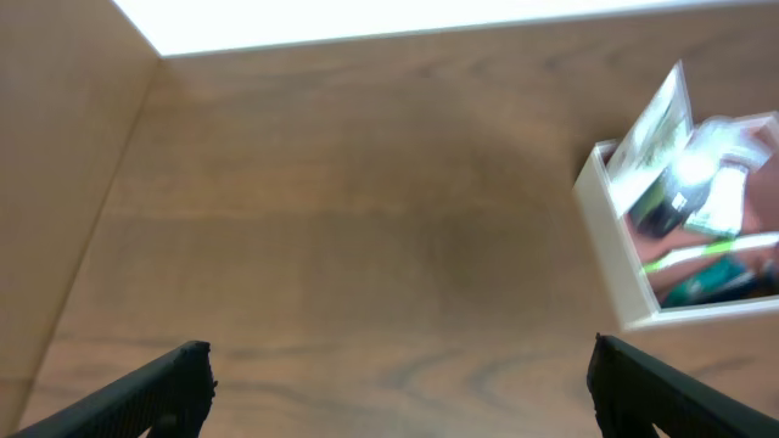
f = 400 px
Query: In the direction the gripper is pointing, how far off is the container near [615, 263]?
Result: roughly 11.6 inches
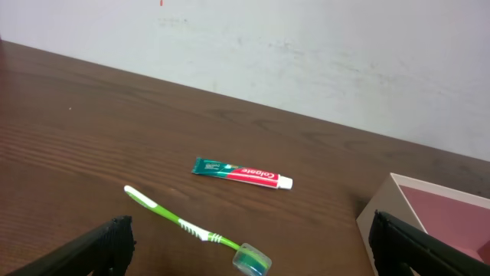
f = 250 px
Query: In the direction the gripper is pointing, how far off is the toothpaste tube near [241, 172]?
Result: roughly 9.3 inches
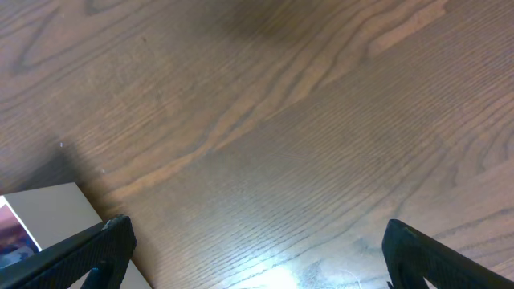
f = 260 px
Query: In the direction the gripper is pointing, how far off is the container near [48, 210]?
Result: roughly 6.3 inches
